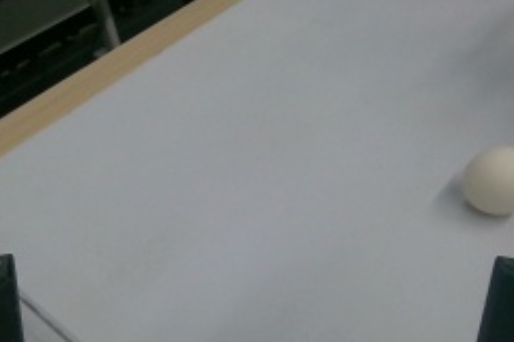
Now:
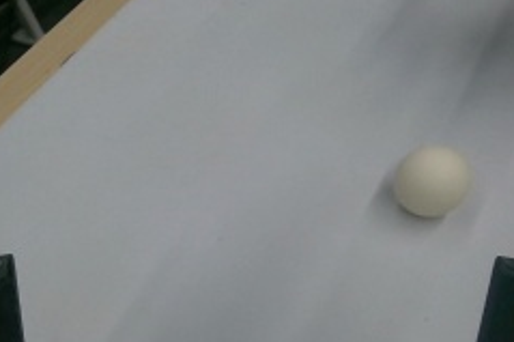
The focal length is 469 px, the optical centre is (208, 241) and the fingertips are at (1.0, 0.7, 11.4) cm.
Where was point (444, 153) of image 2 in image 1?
out of view
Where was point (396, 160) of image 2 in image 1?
[468, 159]
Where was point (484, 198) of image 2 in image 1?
out of view
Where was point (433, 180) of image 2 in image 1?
[502, 180]
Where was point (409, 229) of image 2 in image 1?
[473, 225]
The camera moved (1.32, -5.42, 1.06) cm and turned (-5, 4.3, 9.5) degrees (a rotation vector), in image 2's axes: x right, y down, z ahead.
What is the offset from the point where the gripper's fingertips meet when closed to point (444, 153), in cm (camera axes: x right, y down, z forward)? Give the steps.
In image 1: out of view, so can't triangulate
Estimated depth ≈ 25.5 cm
Right of the camera = (x - centre x) * depth / focal length = (444 - 208) * 25.5 / 469 = 12.8 cm
Down from the camera = (y - centre y) * depth / focal length = (153 - 241) * 25.5 / 469 = -4.8 cm
From the fingertips = (right, down, depth) - fingertips = (12.8, -4.8, 25.5) - (1.0, 0.7, 11.4) = (11.8, -5.5, 14.1) cm
If I closed now, would that point be between the fingertips? no
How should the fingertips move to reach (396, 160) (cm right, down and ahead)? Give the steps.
In image 1: (468, 159)
Lens distortion: small
With the camera's turn undone = (468, 159) rotated by (5, -4.3, -9.5) degrees = (409, 81)
Shift in y = 81 - 160 = -79 px
Pixels from centre = 81 - 241 = -160 px
Depth = (focal length * move down - pixels from centre * move ahead) / shift = (469 * (-5.42) - (-160) * 1.06) / (-79) = (-2541.98 - (-169.6)) / (-79) = -2372.38 / (-79) = 30.0 cm
Right of the camera = (x - centre x) * depth / focal length = (396 - 208) * 30.0 / 469 = 12.0 cm
Down from the camera = (y - centre y) * depth / focal length = (160 - 241) * 30.0 / 469 = -5.2 cm
From the fingertips = (right, down, depth) - fingertips = (12.0, -5.2, 30.0) - (1.0, 0.7, 11.4) = (11.0, -5.9, 18.6) cm
If I closed now, would that point be between the fingertips? no
